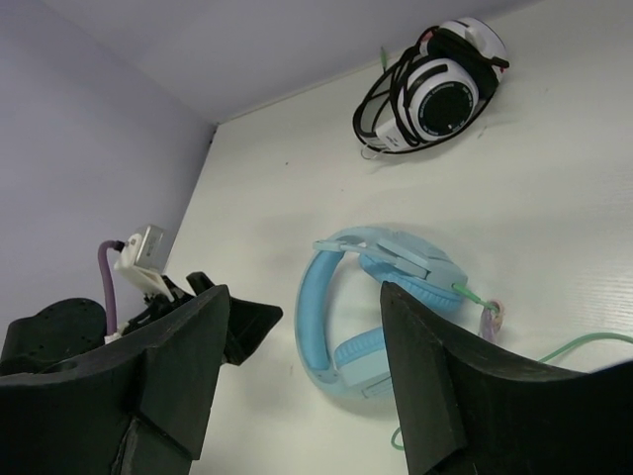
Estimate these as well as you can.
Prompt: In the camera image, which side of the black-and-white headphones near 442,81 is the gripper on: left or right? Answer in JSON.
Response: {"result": "left"}

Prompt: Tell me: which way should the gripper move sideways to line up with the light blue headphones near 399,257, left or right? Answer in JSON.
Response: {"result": "right"}

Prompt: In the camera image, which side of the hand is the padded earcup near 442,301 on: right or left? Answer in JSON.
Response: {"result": "right"}

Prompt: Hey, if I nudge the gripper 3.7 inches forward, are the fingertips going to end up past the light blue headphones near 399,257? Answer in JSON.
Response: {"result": false}

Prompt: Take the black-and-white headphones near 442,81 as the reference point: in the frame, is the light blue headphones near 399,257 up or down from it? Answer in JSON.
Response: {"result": "down"}

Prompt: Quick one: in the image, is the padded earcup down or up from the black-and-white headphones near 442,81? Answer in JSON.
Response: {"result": "down"}

